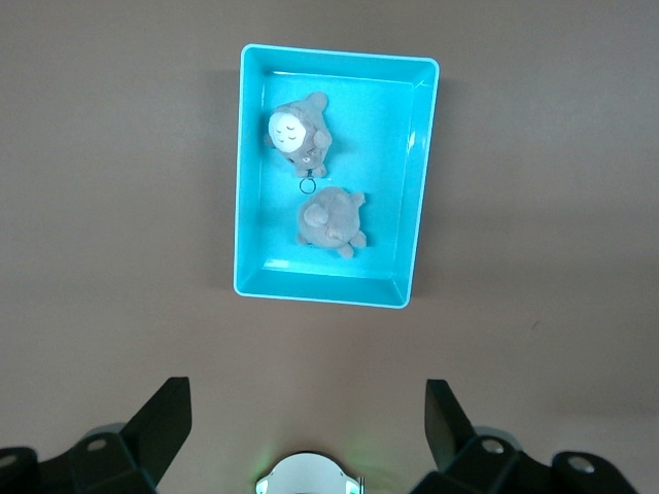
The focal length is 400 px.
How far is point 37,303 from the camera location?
661 mm

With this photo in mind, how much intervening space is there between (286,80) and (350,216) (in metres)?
0.22

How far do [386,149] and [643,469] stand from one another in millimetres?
745

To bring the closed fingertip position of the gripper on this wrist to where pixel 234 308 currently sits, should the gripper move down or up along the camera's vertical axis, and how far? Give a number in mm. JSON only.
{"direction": "down", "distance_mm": 32}

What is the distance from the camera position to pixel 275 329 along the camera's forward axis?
66.9 cm

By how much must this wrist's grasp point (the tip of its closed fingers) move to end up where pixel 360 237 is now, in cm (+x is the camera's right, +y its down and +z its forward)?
(5.2, -8.3, 43.0)

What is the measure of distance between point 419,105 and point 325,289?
29.3cm

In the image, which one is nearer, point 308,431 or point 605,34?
point 605,34

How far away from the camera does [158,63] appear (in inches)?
22.72

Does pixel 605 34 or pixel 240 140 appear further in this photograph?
pixel 605 34

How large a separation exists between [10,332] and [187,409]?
2.368 feet

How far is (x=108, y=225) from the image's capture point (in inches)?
24.88

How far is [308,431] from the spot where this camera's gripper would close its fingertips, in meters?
0.61

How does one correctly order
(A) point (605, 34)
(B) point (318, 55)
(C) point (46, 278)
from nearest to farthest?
1. (B) point (318, 55)
2. (A) point (605, 34)
3. (C) point (46, 278)

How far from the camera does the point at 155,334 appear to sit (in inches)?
26.53

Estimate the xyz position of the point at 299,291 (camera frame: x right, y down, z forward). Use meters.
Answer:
(-0.048, 0.058, 0.574)

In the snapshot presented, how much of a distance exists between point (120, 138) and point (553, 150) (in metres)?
0.66

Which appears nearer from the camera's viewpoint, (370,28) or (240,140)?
(240,140)

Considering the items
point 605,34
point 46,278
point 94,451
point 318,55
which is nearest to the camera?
point 94,451

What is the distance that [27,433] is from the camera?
71.8 centimetres

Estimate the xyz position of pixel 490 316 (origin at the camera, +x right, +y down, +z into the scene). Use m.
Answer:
(0.262, 0.108, 0.660)

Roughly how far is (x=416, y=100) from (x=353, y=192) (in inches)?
6.23

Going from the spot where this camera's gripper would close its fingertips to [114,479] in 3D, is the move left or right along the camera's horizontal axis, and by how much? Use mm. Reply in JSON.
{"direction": "left", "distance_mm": 38}

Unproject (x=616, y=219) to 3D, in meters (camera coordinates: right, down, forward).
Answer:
(0.446, -0.050, 0.622)

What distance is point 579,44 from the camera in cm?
56.6

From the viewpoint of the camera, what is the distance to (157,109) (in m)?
0.59

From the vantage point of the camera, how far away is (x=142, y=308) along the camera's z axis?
26.10 inches
